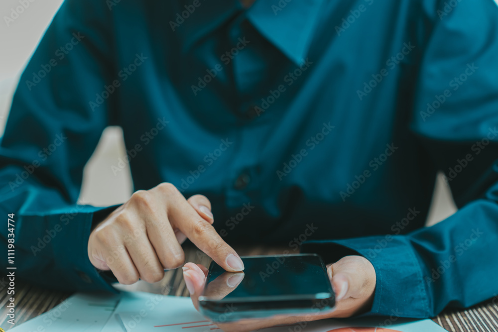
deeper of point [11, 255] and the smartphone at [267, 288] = Point [11, 255]
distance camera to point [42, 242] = 488 mm
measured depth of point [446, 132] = 533 mm
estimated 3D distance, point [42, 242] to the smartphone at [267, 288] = 211 mm
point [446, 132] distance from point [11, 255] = 382 mm
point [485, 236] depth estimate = 463 mm
